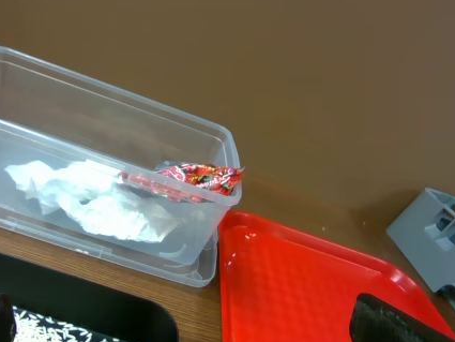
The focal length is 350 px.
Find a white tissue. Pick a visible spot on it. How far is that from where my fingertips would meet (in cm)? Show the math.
Where the fingertips would meet: pixel (182, 311), depth ≈ 9.5 cm
White tissue: pixel (76, 189), depth ≈ 31.6 cm
Forward = object depth − fingertip depth = 31.6 − 9.5 = 22.1 cm
Right of the fingertips ≈ -9.8 cm
Down from the fingertips ≈ -3.3 cm
Straight-line distance = √(forward² + right² + down²) = √(22.1² + (-9.8)² + (-3.3)²) = 24.4 cm
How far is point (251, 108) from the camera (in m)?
0.578
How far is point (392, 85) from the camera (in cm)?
54.3
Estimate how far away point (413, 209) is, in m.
0.597
